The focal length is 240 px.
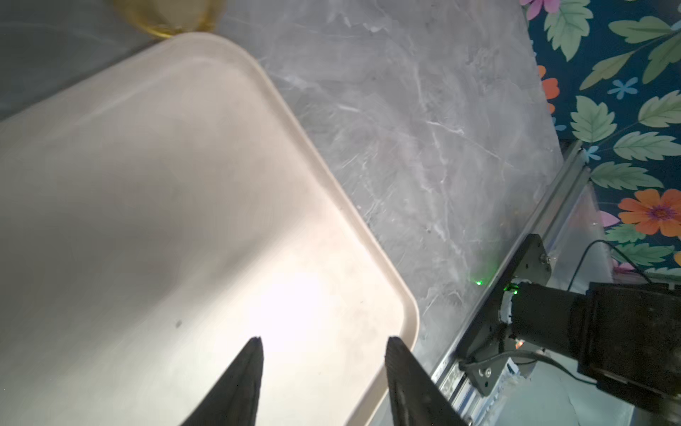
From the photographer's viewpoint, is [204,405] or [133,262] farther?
[133,262]

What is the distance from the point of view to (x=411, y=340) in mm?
220

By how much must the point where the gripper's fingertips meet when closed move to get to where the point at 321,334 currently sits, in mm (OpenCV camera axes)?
(-4, 34, 89)

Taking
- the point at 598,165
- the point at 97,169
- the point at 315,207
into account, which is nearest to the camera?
the point at 97,169

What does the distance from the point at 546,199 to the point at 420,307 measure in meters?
0.284

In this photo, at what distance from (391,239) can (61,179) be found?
21.6 centimetres

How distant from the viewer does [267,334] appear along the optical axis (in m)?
0.163

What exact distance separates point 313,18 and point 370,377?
0.899 feet

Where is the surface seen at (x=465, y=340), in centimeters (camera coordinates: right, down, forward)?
(15.1, 12.8, 26.0)

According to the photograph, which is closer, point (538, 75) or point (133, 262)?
point (133, 262)

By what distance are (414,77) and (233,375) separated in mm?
257

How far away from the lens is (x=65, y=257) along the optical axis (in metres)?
0.117

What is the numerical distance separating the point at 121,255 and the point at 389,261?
0.183m

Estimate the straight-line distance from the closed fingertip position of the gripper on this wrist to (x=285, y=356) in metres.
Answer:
0.091

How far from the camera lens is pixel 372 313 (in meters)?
0.205

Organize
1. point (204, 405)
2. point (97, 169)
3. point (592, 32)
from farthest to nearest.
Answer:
point (592, 32)
point (97, 169)
point (204, 405)

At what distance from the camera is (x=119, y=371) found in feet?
0.417

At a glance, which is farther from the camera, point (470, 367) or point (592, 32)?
point (592, 32)

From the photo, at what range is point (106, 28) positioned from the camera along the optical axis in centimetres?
12.6

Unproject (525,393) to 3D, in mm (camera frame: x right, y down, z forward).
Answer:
(269, 224, 321)

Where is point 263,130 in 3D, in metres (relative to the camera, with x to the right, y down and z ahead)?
(-0.043, -0.053, 0.161)

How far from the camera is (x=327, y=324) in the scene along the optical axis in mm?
185

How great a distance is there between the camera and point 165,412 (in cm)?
13.7

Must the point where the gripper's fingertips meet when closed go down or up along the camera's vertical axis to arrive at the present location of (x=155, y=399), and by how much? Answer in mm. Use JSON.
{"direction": "down", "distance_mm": 46}

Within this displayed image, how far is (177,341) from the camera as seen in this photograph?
139 millimetres

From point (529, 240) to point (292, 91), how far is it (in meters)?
0.348

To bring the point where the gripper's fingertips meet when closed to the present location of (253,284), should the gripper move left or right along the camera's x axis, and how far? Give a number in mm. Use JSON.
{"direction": "left", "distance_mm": 48}
